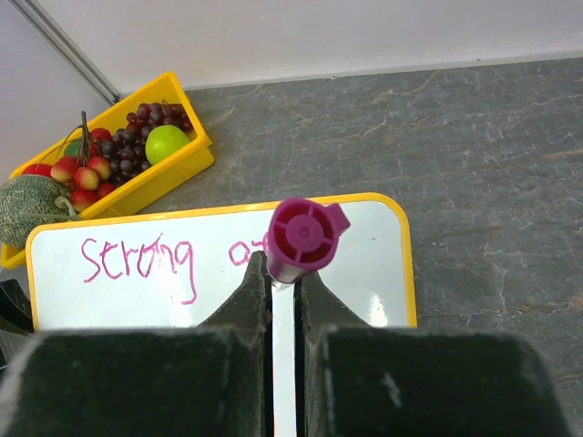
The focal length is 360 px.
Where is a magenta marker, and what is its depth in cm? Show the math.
Location: (304, 232)
Opposite edges: (268, 237), (335, 248)
Apparent size = sqrt((335 - 268)**2 + (248 - 237)**2) = 68 px
Physical size ~ 1.4 cm
Depth = focal length * physical size / apparent size = 360 * 1.4 / 68 = 7.4 cm
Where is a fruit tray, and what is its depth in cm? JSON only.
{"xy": [193, 158], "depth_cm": 55.1}
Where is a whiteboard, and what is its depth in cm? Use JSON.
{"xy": [155, 270], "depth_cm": 29.8}
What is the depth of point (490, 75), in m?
0.490
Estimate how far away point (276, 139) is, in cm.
56.6
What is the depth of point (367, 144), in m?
0.497
